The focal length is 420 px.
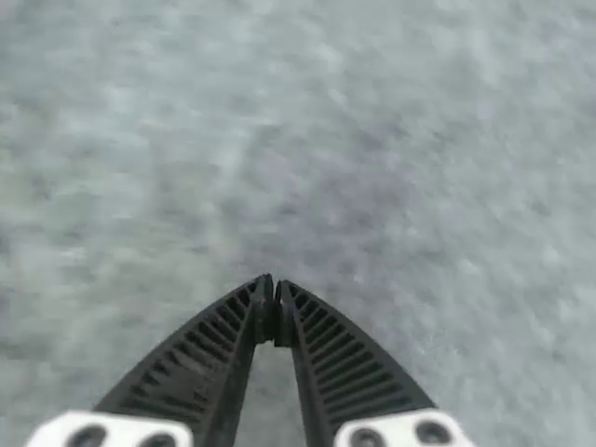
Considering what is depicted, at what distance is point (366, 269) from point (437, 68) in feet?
0.309

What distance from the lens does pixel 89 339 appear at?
0.133 m

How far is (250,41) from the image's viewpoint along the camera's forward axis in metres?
0.167

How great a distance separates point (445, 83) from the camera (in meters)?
0.182

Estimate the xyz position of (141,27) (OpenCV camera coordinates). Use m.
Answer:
(-0.057, -0.072, 0.159)

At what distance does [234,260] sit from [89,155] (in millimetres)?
61

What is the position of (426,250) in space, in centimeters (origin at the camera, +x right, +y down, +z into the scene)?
(5.1, 1.2, 16.3)

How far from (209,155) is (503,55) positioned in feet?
0.461

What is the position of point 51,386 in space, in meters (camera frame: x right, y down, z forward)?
(-0.073, 0.050, 0.128)

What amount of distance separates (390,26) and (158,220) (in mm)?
126

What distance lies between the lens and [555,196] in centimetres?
18.1

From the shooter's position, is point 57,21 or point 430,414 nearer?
point 430,414

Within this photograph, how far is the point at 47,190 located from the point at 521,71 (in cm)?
19.9

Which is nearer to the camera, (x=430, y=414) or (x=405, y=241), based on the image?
(x=430, y=414)

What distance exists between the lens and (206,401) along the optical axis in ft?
0.271

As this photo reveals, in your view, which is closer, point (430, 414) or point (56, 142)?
point (430, 414)

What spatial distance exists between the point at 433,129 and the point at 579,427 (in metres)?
0.129

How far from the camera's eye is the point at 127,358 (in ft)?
0.440

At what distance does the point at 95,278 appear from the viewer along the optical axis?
137 millimetres

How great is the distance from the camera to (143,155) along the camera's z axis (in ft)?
0.489

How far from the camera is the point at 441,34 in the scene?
187 millimetres
